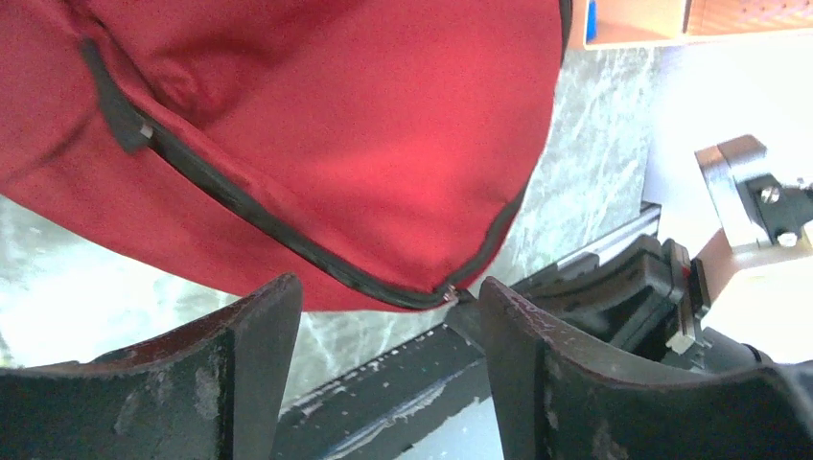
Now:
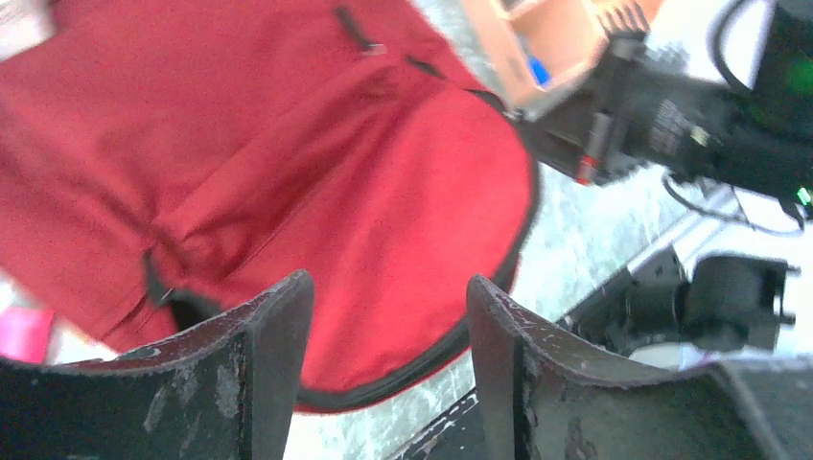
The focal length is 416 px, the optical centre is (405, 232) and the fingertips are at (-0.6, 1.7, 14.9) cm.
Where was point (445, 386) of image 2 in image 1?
[349, 350]
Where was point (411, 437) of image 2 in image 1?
[295, 398]
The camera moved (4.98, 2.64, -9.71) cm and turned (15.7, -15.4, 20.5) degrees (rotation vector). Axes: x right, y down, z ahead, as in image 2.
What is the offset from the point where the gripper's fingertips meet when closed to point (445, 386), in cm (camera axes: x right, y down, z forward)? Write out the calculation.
Same point in image 1: (349, 350)
Lens distortion: small
Without the rotation = (349, 350) rotated by (-15.7, 15.4, -20.5) degrees = (534, 482)
Disparity in y = 482 - 386 = 96 px
Pixels from centre = 482 - 232 = 250 px
Depth = (focal length × move down - pixels from centre × move ahead) / disparity = (416 × 2.64 - 250 × (-9.71)) / 96 = (1098.24 - (-2427.5)) / 96 = 3525.74 / 96 = 36.7 cm
Right of the camera = (x - centre x) × depth / focal length = (445 - 405) × 36.7 / 416 = 3.5 cm
Down from the camera = (y - centre y) × depth / focal length = (386 - 232) × 36.7 / 416 = 13.6 cm
Offset = (right, down, depth) - fingertips = (3.5, 13.6, 36.7) - (-0.6, 1.7, 14.9) = (4.1, 11.9, 21.8) cm
Between the fingers? no
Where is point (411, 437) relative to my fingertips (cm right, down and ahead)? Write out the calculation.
Same point in image 1: (295, 398)
Lens distortion: small
Without the rotation = (295, 398) rotated by (-15.7, 15.4, -20.5) degrees = (496, 558)
Disparity in y = 558 - 437 = 121 px
Pixels from centre = 558 - 232 = 326 px
Depth = (focal length × move down - pixels from centre × move ahead) / disparity = (416 × 2.64 - 326 × (-9.71)) / 121 = (1098.24 - (-3165.46)) / 121 = 4263.7 / 121 = 35.2 cm
Right of the camera ≈ 0.5 cm
Down from the camera ≈ 17.6 cm
Offset = (right, down, depth) - fingertips = (0.5, 17.6, 35.2) - (-0.6, 1.7, 14.9) = (1.1, 15.9, 20.3) cm
Between the fingers? no
